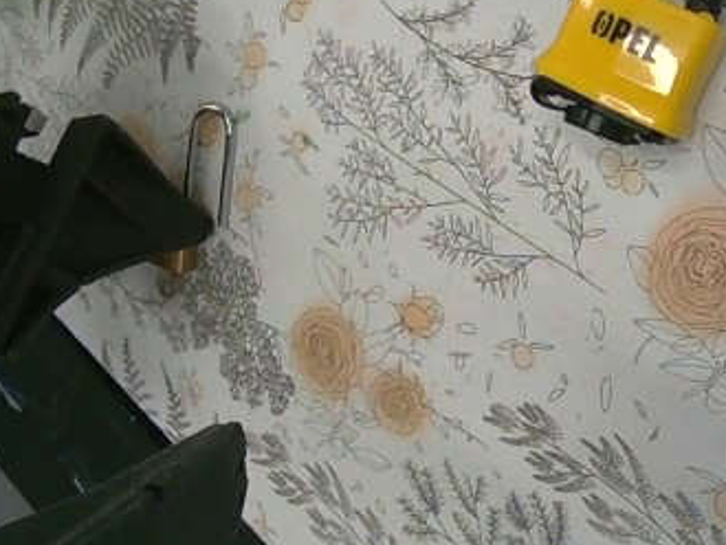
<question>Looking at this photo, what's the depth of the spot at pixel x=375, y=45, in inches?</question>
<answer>~13.2 in</answer>
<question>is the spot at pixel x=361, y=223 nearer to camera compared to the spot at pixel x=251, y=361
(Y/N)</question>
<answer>Y</answer>
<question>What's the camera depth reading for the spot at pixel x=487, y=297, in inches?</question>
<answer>~12.4 in</answer>
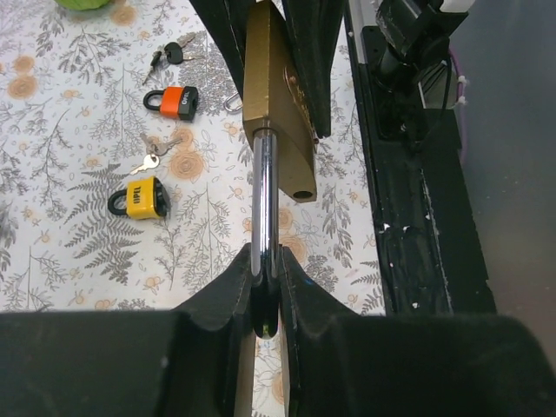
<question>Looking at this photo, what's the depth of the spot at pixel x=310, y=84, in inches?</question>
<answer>~4.9 in</answer>
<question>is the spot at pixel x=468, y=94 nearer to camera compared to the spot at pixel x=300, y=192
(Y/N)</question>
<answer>N</answer>
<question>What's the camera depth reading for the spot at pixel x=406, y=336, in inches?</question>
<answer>~1.3 in</answer>
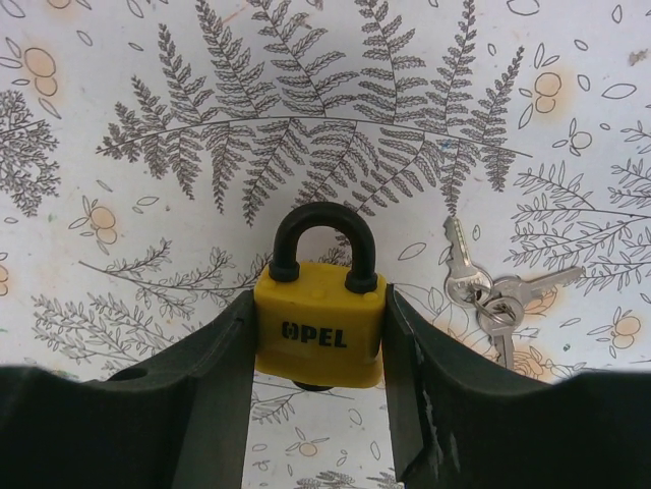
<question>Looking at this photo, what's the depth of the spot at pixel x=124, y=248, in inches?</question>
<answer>~6.7 in</answer>
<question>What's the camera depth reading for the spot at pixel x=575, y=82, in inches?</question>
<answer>~5.4 in</answer>
